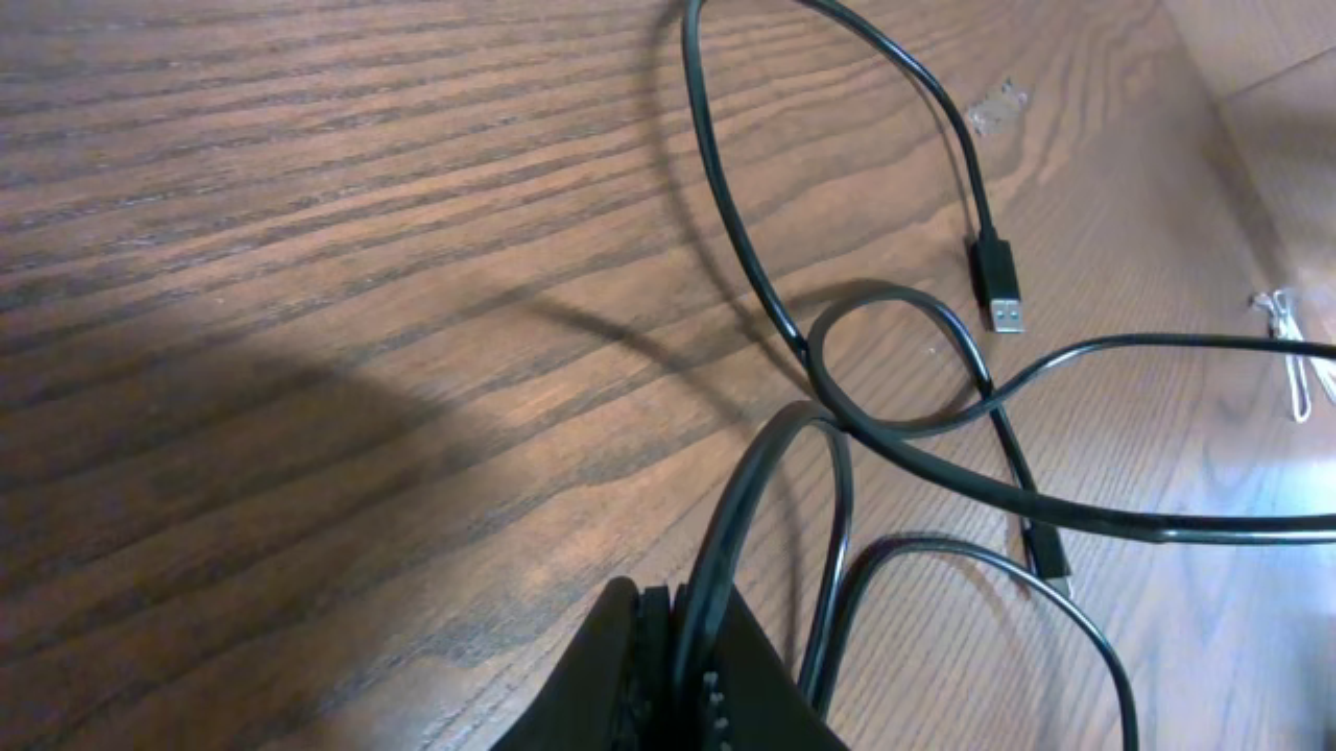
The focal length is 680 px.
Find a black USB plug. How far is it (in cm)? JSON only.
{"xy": [990, 249], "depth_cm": 27.3}
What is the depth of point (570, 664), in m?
0.070
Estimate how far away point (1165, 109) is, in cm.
54.4
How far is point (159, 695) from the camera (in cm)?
9.7
